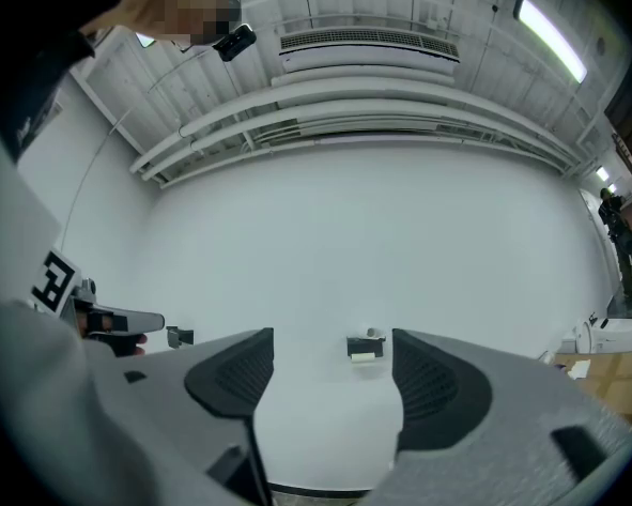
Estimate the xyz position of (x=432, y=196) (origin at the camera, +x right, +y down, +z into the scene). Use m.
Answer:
(0.783, -0.388, 0.907)

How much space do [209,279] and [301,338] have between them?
732 mm

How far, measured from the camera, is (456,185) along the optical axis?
2.962 feet

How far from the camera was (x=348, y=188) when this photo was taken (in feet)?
3.406

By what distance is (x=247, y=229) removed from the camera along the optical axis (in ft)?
3.508

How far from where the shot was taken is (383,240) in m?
0.869

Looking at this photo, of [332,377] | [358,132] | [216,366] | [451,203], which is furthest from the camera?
[358,132]

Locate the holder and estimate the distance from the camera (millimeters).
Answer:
[365, 348], 608 millimeters

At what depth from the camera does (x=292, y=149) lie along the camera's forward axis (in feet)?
4.261

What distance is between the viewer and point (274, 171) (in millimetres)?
1231

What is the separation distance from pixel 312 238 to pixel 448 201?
3.134 ft

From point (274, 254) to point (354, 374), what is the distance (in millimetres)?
784

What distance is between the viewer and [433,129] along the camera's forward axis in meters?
1.000

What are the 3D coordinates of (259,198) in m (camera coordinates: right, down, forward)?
(-0.428, -0.409, 1.153)

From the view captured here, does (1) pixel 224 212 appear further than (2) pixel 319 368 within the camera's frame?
Yes

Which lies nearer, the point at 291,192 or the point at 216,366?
the point at 216,366

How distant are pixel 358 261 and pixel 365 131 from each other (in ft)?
3.763

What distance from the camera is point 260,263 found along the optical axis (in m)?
0.958
